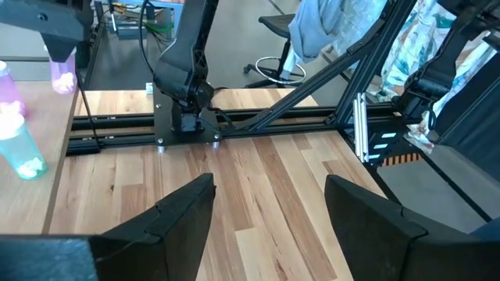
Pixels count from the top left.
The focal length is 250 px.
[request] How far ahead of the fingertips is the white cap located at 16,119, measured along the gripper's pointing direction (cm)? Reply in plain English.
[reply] The along-axis distance from the fingertips to the white cap located at 16,119 works out to 10.7 centimeters.
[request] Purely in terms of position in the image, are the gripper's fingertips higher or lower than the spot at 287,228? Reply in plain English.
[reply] The gripper's fingertips are higher in the image.
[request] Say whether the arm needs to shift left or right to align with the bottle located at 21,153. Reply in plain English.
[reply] The bottle located at 21,153 is positioned to the gripper's left.
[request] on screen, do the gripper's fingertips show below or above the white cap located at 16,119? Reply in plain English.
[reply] In the shot, the gripper's fingertips are below the white cap located at 16,119.
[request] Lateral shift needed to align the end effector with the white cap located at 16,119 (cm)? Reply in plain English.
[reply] Seen from the wrist camera, the white cap located at 16,119 is offset from the fingertips by 20.8 centimeters left.
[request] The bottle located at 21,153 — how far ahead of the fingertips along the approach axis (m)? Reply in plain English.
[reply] Depth-wise, along the approach, the bottle located at 21,153 lies in front of the fingers by 0.107 meters.
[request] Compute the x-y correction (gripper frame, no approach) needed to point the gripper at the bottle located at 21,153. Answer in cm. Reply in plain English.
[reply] In the gripper's frame, pointing the fingers straight at the bottle located at 21,153 calls for a shift of 21.3 centimeters left and 2.9 centimeters down.
